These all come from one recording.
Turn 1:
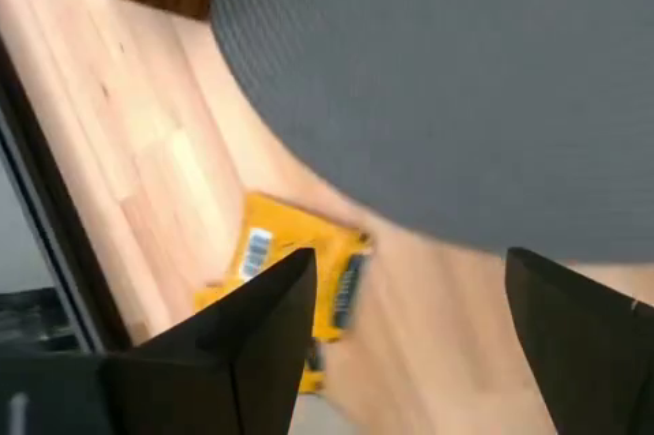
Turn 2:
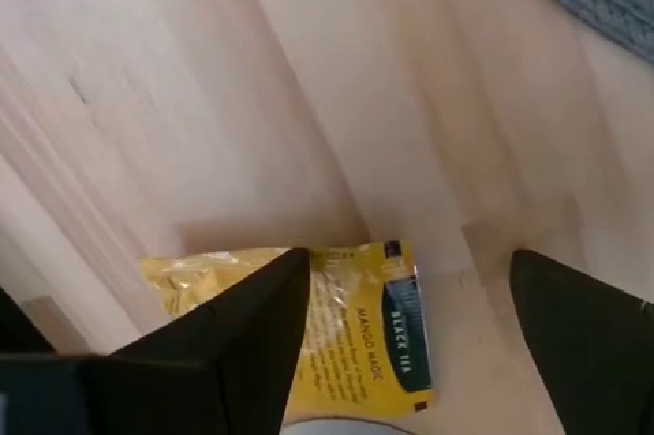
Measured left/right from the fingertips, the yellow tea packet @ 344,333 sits 2 cm left.
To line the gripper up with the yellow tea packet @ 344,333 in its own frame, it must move 2 cm down.
